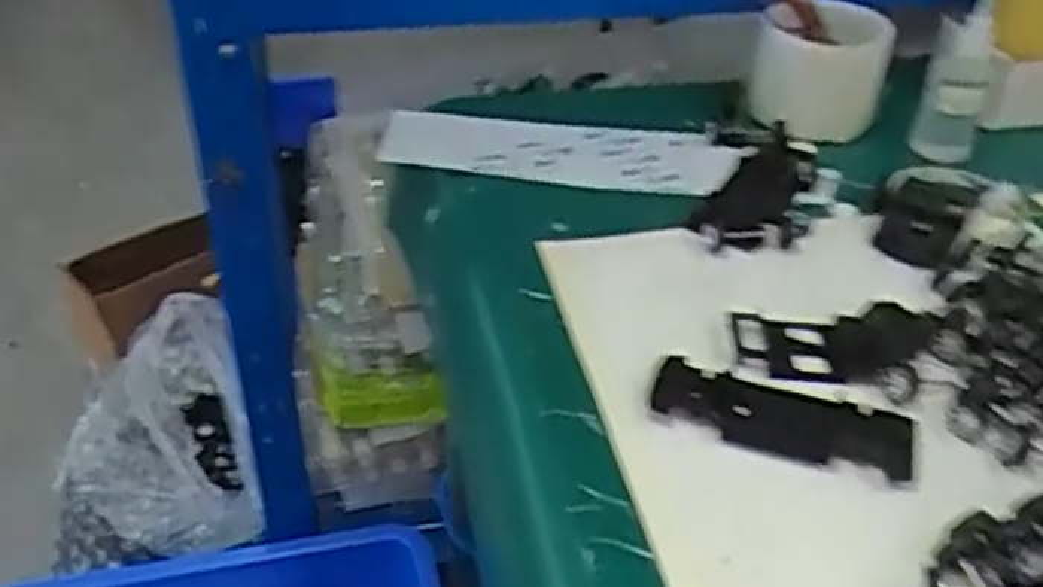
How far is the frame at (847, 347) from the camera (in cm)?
51.8
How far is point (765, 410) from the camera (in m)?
0.468
